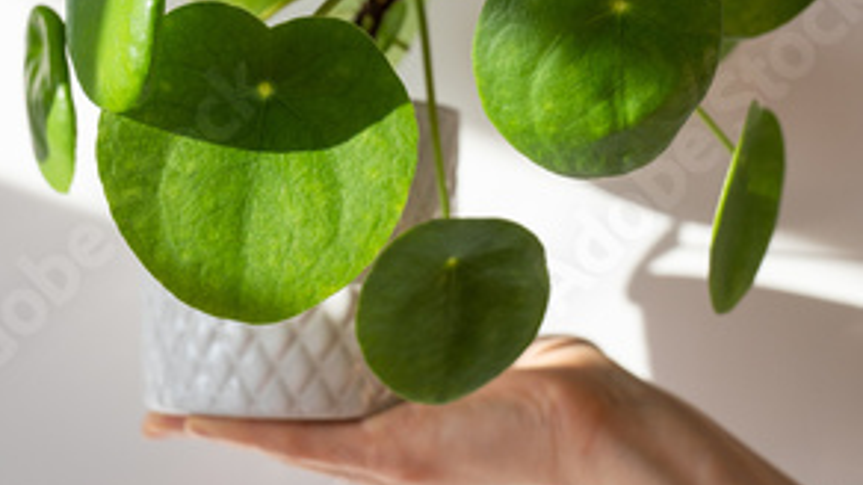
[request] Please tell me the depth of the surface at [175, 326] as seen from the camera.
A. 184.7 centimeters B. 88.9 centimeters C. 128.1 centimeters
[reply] B
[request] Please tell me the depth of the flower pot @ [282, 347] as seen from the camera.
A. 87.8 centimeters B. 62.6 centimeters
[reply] A
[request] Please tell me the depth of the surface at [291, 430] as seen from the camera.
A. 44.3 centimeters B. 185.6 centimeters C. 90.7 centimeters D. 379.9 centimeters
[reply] C
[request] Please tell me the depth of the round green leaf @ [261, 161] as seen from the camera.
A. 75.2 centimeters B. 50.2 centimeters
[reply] A
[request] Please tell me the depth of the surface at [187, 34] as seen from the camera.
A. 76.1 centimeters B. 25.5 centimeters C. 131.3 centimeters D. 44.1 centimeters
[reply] A
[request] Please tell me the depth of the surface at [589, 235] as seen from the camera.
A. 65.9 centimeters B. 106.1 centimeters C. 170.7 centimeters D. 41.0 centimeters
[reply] B
